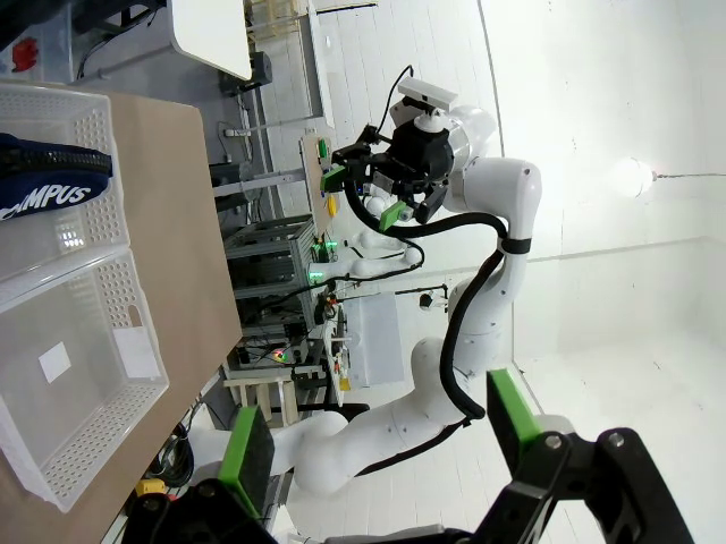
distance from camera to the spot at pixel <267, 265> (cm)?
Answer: Roughly 286.1cm.
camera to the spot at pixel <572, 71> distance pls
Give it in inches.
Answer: Roughly 141.7in.
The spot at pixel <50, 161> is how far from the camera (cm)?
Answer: Depth: 31.8cm.
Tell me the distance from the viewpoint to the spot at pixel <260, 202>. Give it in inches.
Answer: It's roughly 147.9in from the lens.
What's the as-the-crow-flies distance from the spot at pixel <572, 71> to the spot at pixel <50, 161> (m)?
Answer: Best guess: 4.632m.
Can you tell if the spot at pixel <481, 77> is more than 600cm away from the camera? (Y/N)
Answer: N
